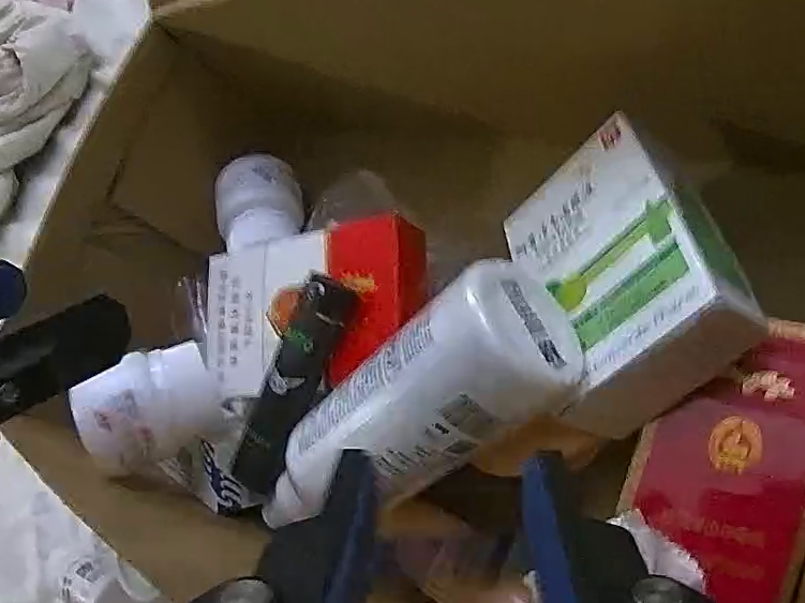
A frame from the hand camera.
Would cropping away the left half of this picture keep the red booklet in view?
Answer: yes
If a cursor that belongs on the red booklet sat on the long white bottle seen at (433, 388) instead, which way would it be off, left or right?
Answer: left
